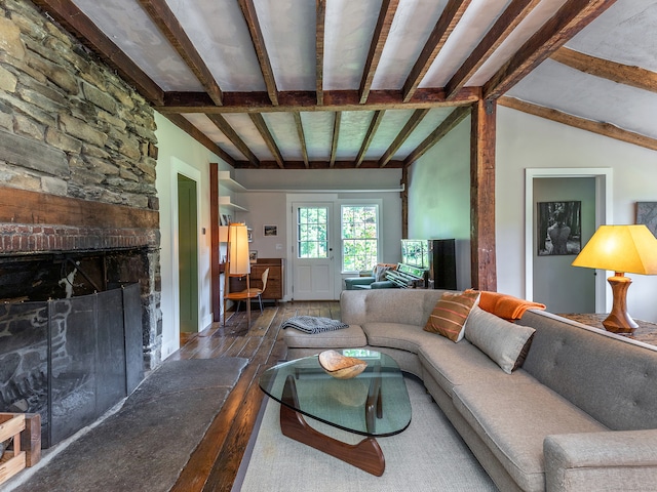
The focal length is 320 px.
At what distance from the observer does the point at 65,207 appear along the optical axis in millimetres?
2037

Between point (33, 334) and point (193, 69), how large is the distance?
2.18 metres

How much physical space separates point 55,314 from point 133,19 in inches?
77.4

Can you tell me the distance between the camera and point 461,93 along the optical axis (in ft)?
10.6

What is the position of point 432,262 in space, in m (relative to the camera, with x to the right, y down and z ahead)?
(1.30, 0.21, 3.96)

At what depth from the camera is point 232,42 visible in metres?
2.38

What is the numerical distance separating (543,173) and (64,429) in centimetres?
464

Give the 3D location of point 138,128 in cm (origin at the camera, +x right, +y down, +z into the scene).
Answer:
(-175, -108, 291)

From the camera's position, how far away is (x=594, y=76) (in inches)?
107

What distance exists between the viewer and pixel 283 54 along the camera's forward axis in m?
2.56

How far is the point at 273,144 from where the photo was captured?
4914 millimetres

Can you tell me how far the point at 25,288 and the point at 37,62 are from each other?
144 centimetres

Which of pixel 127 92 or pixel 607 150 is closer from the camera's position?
pixel 127 92

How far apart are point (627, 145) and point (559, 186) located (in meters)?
0.90

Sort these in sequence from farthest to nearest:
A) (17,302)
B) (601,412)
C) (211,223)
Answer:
(211,223) → (17,302) → (601,412)

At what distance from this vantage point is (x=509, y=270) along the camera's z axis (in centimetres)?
342

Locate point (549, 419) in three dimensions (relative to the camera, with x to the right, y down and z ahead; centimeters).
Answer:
(105, 82, 150)

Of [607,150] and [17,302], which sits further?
[607,150]

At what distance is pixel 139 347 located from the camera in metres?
2.77

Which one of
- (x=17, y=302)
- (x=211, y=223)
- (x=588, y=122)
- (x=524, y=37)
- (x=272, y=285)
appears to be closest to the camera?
(x=17, y=302)

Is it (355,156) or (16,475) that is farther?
(355,156)

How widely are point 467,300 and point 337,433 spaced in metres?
1.49

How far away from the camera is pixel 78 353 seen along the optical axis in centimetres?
212
